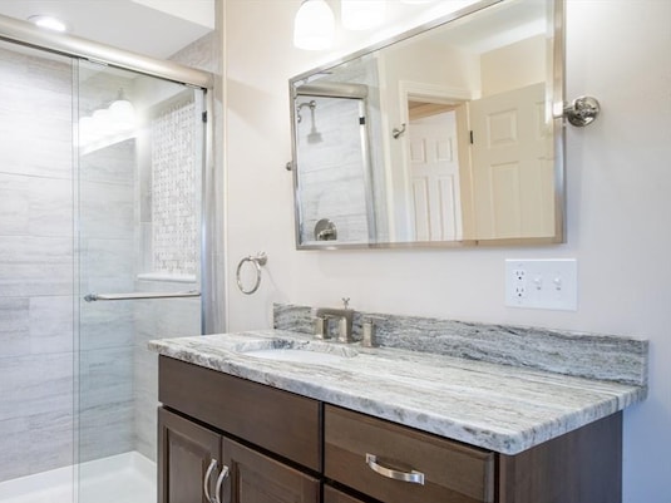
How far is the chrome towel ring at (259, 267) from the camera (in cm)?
210.5
